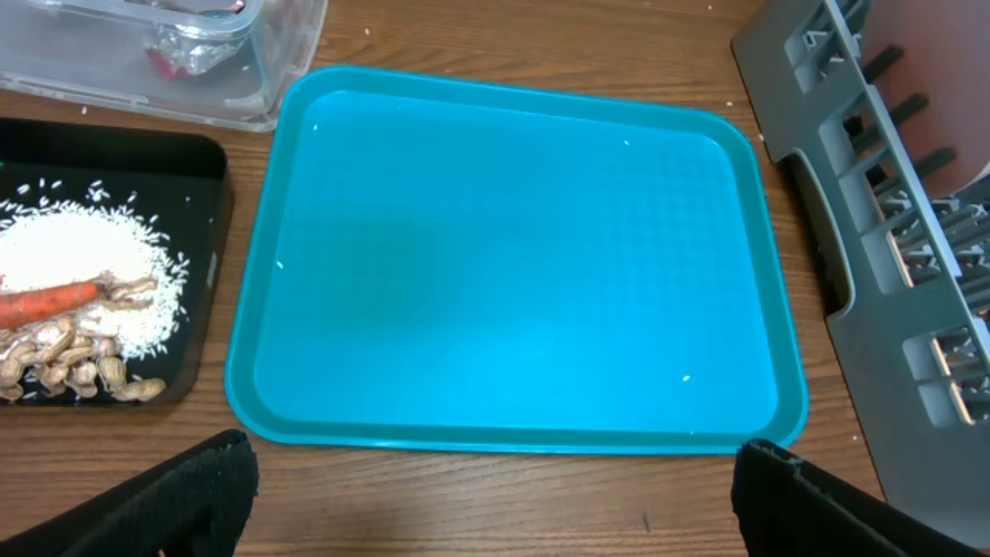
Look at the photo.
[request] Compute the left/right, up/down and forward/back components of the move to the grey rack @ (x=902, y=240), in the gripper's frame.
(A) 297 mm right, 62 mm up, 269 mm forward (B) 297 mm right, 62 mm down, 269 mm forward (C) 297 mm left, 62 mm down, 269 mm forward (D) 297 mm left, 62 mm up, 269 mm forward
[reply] B
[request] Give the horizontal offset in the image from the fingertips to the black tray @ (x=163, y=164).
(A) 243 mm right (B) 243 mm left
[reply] B
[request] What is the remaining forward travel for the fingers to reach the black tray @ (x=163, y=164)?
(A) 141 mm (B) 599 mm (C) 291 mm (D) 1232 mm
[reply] C
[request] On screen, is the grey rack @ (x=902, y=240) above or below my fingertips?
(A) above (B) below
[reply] A
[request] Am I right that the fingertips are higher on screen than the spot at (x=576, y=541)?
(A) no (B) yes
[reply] B
